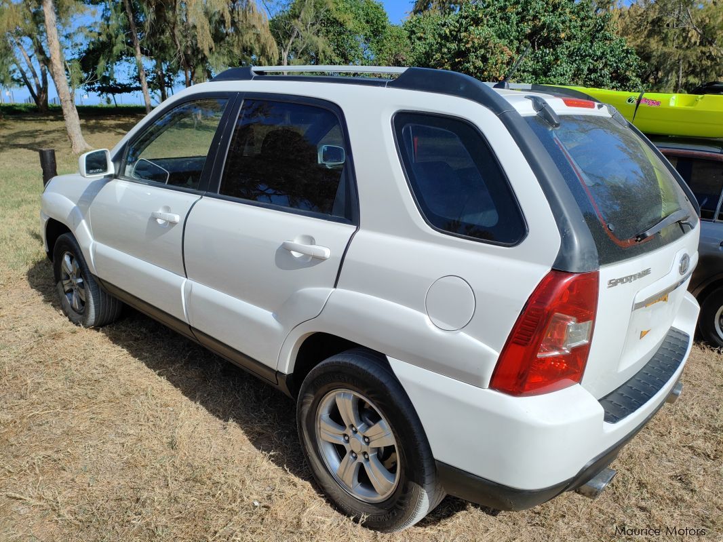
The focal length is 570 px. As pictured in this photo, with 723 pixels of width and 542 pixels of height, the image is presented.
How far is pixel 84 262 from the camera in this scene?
4168mm

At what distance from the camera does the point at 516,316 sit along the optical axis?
1843 millimetres

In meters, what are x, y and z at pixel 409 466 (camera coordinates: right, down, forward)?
(0.18, 0.75, 2.19)

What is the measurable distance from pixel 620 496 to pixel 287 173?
2266mm

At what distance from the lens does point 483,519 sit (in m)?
2.62

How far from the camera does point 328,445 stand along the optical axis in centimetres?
260

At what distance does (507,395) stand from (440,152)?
923 millimetres

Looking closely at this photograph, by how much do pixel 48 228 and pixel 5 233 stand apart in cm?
332

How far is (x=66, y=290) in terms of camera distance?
467 centimetres

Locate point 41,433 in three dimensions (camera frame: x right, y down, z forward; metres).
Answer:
(-1.79, 0.91, 3.18)

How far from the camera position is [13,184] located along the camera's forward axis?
11.9 meters

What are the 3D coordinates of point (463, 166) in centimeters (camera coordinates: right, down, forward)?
(37, -38, 208)

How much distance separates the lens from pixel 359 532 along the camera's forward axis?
2480 mm

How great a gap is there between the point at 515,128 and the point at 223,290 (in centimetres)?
168

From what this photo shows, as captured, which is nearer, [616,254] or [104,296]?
[616,254]

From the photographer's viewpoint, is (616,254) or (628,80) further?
(628,80)

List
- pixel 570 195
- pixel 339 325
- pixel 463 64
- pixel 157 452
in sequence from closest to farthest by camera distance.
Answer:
pixel 570 195 → pixel 339 325 → pixel 157 452 → pixel 463 64

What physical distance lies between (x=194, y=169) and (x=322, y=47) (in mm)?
32545

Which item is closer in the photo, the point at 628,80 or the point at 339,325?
the point at 339,325

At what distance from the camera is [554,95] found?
8.29 feet

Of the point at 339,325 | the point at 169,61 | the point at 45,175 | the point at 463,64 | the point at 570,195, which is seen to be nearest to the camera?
the point at 570,195

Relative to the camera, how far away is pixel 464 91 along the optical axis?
2139mm

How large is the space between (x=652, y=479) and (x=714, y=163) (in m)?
2.78
